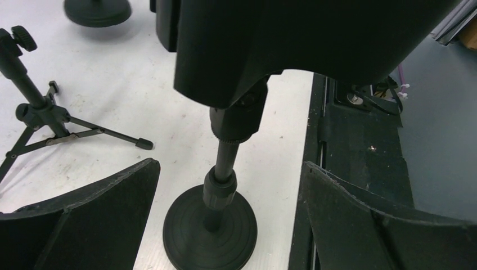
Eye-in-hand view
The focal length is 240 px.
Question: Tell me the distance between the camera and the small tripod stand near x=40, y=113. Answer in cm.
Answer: 27

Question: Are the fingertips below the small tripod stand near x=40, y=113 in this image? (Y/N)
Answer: Y.

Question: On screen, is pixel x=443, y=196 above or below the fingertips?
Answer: Below.

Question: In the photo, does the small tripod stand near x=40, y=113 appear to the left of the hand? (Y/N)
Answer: Y.

